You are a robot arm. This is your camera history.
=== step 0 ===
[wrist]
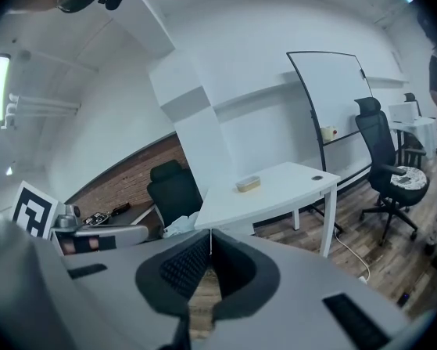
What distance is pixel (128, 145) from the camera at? It's about 115.6 cm away.
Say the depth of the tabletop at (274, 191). 62.1 cm or so.
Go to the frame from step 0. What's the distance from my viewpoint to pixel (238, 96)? 94.9 cm from the camera.
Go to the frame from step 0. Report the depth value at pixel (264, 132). The camera is 113.9 cm from pixel (264, 132).
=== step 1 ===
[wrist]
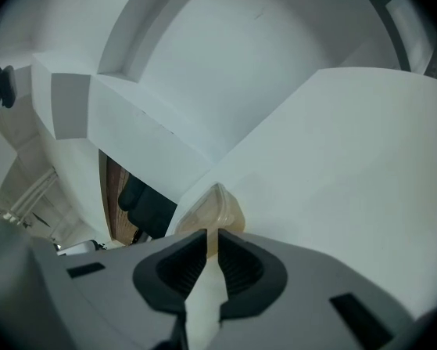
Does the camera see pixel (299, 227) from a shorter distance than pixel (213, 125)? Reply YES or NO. YES.
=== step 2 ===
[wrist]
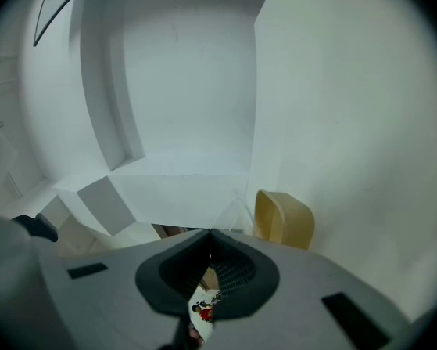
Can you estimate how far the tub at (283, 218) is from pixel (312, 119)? Straight line: 12.3 cm.
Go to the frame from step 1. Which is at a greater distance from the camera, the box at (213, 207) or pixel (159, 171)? Pixel (159, 171), I'd say.
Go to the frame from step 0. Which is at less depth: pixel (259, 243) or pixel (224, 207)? The closer one is pixel (259, 243).
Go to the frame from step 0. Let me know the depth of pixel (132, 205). It's 150.1 cm away.
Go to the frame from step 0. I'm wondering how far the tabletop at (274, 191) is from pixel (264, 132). Looks like 75.3 cm.
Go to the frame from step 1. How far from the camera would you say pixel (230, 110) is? 49.9 cm from the camera.
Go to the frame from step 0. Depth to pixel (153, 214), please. About 144.7 cm from the camera.
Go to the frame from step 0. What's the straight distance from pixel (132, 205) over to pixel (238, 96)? About 197.0 cm, straight-line.
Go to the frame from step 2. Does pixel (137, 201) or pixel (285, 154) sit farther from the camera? Pixel (137, 201) is deeper.
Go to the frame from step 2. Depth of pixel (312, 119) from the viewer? About 11.7 cm from the camera.
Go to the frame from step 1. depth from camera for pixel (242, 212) 19.8 cm from the camera.
